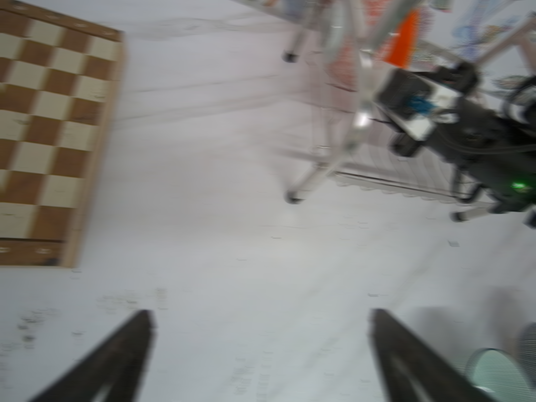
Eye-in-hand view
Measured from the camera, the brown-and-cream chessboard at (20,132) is 20 cm away.
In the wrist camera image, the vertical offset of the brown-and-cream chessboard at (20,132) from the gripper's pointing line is 5 cm up.
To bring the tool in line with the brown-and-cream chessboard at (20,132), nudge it left.
